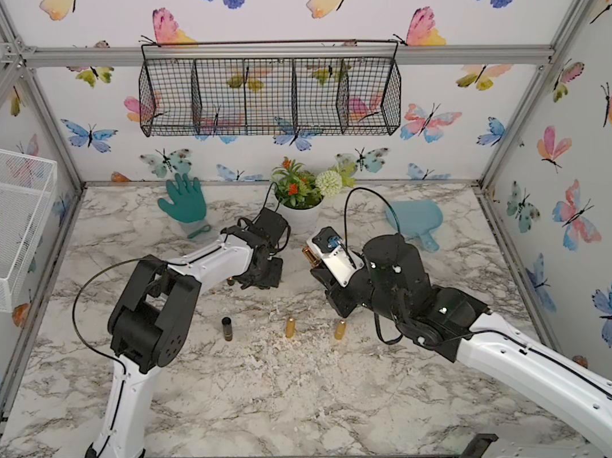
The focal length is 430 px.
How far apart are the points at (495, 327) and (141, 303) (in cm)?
45.4
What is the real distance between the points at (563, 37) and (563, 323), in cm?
62.9
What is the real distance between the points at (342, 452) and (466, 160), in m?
0.846
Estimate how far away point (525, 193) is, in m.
1.107
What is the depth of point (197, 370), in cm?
89.2
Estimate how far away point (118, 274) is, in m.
1.041
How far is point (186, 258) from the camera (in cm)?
63.4
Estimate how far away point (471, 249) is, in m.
1.093
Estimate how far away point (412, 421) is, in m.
0.831
